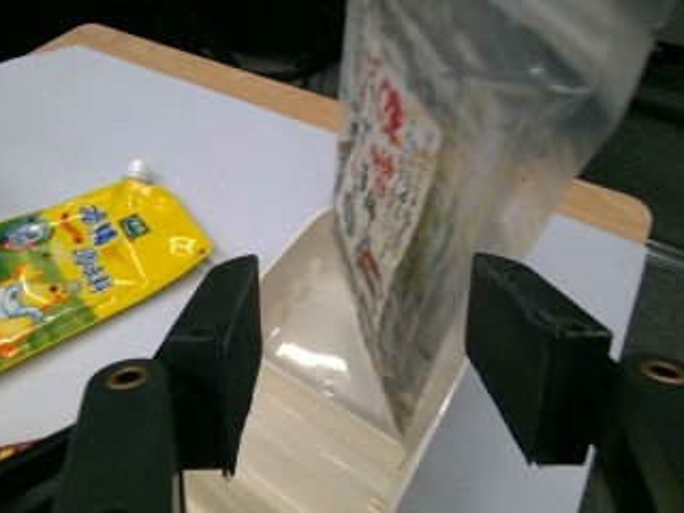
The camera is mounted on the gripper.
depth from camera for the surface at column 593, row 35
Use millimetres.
95 mm
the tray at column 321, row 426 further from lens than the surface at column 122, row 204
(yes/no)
no
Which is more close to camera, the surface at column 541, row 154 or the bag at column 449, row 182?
the surface at column 541, row 154
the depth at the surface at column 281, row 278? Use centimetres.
33.1 cm
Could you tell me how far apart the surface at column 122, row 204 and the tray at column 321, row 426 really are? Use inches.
10.6 in
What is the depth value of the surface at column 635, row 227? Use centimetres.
43.0 cm
